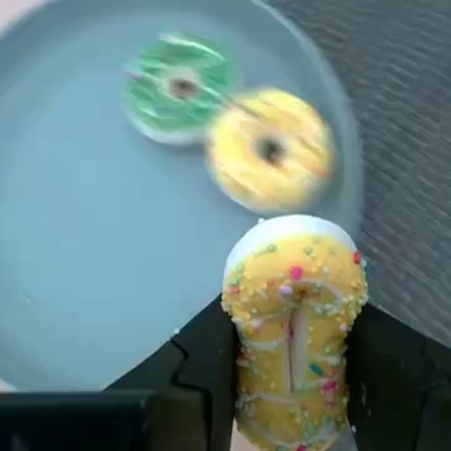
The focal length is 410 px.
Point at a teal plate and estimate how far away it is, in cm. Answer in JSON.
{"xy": [82, 226], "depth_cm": 19.6}
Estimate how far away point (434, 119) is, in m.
0.190
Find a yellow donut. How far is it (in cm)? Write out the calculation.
Pixel: (271, 150)
Opposite edges: (227, 109), (315, 197)
Size in pixels = sqrt((315 - 227)^2 + (197 - 109)^2) = 124 px
True size ≈ 5.5 cm
Distance from the camera = focal length * true size / size in pixels = 410 * 5.5 / 124 = 18.2 cm
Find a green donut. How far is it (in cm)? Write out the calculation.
Pixel: (182, 75)
Opposite edges: (144, 131), (209, 43)
Size in pixels = sqrt((209 - 144)^2 + (131 - 43)^2) = 109 px
True size ≈ 5.2 cm
Distance from the camera = focal length * true size / size in pixels = 410 * 5.2 / 109 = 19.6 cm
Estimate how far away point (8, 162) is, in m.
0.196
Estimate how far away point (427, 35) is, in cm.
19.6
